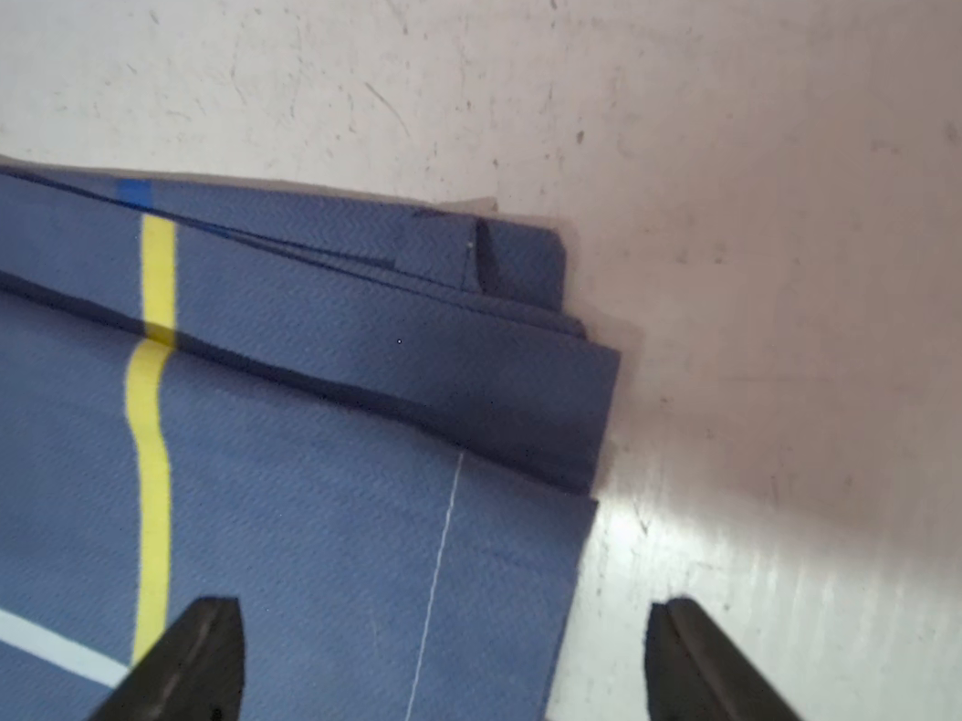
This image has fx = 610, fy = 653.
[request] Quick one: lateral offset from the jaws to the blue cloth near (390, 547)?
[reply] Left: 1.7 centimeters
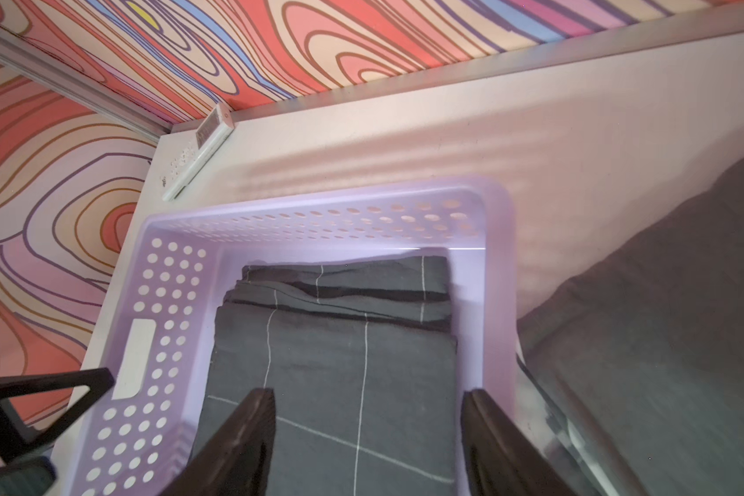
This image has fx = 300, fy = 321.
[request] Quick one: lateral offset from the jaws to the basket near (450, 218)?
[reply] Right: 4.0 centimeters
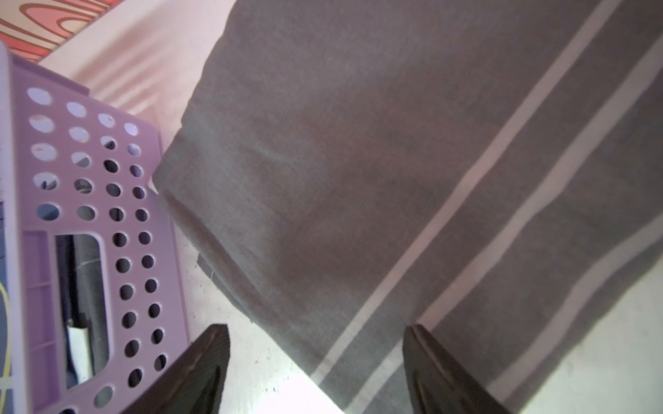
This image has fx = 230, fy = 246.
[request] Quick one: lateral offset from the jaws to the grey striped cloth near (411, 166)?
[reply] Right: 4.0 centimeters
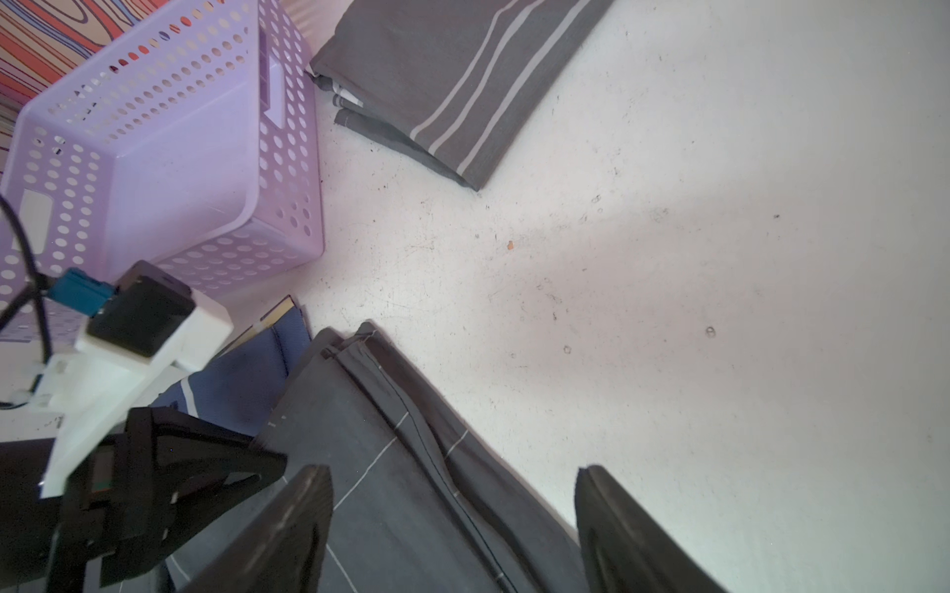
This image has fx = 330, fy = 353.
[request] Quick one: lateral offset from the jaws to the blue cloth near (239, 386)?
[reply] Left: 19.0 centimeters
